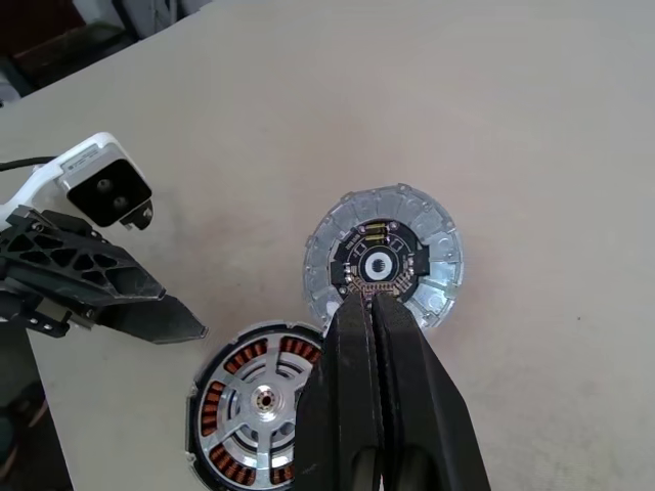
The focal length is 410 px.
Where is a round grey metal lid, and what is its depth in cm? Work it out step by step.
Pixel: (390, 240)
Edge pixels: (306, 253), (462, 258)
Apparent size = √((462 − 306)² + (258 − 253)²) = 156 px
Actual size ≈ 8.7 cm
Depth = focal length × actual size / apparent size = 410 × 8.7 / 156 = 22.9 cm
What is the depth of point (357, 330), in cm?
7.8
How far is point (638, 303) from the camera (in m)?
0.223
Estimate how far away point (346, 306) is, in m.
0.085
